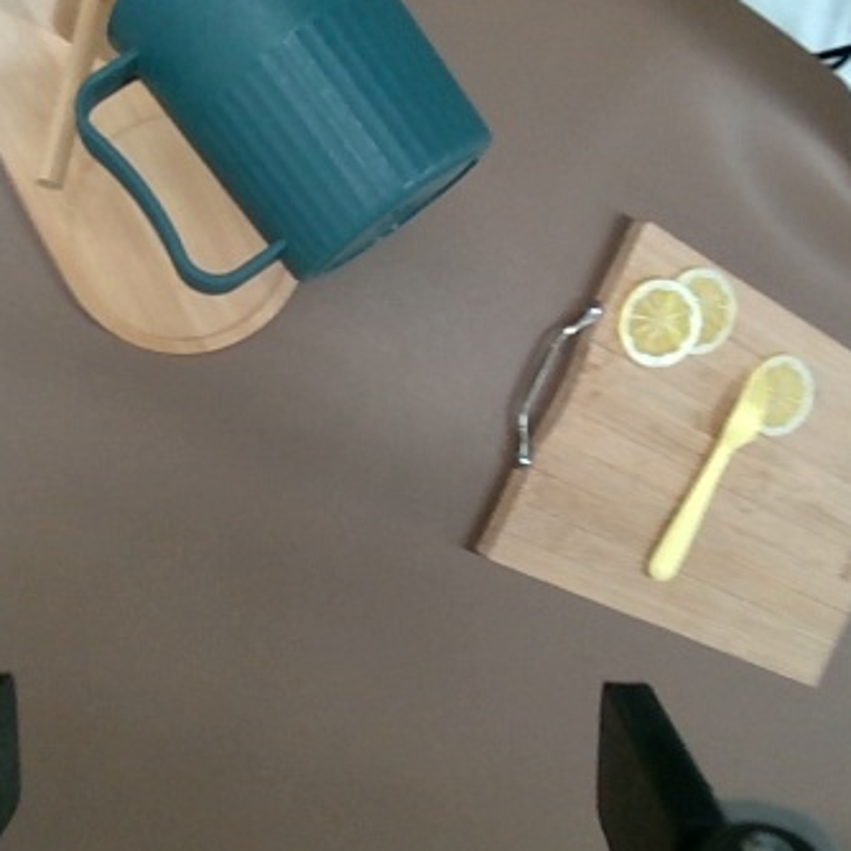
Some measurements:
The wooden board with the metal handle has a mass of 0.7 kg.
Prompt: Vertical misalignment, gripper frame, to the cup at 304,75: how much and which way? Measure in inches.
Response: Viewed through the wrist-mounted camera, the cup at 304,75 is displaced vertically from the gripper's boresight by 5.2 inches up.

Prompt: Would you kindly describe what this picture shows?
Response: A ribbed teal mug lies on a rounded wooden board beside a wooden stick, while a square wooden board with a metal handle holds three lemon slices and a yellow utensil, all on a brown surface with dark gripper fingers at the bottom edge.

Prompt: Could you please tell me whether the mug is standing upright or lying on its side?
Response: Lying on its side

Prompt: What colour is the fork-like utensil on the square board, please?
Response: Yellow

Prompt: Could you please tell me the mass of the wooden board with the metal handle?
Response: 0.7 kg

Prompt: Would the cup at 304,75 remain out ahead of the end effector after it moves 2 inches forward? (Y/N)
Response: Y

